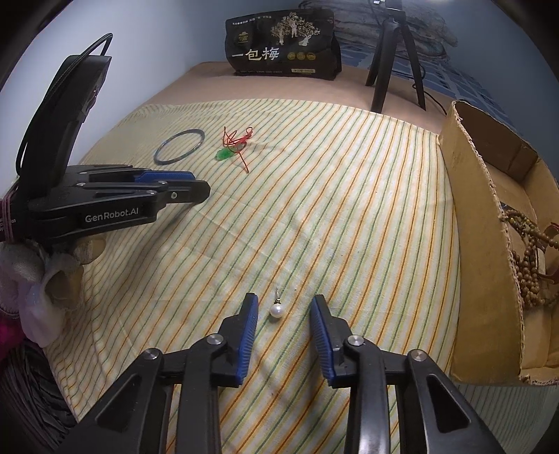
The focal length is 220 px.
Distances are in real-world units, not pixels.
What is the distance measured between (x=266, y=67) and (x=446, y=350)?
497mm

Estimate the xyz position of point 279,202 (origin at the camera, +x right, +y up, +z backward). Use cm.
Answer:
(-0.1, 3.0, -16.1)

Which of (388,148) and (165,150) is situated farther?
(165,150)

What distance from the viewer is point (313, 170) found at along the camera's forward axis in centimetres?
17.5

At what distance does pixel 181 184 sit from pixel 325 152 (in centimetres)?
13.1

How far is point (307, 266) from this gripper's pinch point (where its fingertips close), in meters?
0.027

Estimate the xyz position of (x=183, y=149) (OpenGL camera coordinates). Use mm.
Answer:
(-117, 113, -222)

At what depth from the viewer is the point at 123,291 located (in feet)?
0.463

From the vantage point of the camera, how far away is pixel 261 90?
0.962ft

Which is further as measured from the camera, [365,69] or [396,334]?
[365,69]

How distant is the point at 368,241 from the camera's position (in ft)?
0.448

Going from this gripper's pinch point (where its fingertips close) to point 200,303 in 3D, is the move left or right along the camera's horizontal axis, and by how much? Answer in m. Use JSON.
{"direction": "left", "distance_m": 0.054}

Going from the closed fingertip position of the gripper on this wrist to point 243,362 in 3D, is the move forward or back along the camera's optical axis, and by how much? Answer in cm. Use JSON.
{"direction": "back", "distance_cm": 6.0}

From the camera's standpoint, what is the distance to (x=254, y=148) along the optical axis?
0.199m

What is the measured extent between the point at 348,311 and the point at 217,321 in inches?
3.13

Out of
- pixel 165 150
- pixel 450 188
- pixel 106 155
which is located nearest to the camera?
pixel 450 188

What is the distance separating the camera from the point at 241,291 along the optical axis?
13.1 centimetres

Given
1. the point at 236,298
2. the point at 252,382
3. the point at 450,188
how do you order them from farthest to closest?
the point at 450,188, the point at 236,298, the point at 252,382

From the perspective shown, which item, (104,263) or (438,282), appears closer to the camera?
(438,282)

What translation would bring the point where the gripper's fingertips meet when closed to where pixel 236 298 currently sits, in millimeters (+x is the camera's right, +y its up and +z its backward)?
(-29, 2, 0)

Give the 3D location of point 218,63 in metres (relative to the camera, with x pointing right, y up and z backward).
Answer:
(-0.185, 0.528, -0.445)

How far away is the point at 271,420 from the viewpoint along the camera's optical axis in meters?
0.090

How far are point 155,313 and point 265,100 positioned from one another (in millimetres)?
292

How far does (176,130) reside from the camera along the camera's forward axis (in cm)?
25.1

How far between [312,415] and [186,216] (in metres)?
0.170

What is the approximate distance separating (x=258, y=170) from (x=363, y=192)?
9.1cm

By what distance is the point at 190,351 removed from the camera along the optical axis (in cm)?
6.7
